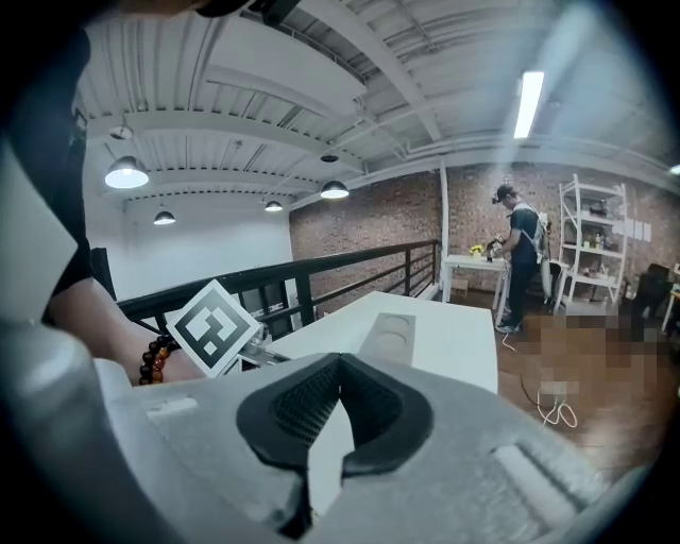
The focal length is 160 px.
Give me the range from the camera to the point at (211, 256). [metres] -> 3.75
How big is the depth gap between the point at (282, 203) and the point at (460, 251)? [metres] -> 2.51
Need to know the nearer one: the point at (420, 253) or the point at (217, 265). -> point at (420, 253)
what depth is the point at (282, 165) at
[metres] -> 2.92
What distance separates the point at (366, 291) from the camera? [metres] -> 3.73
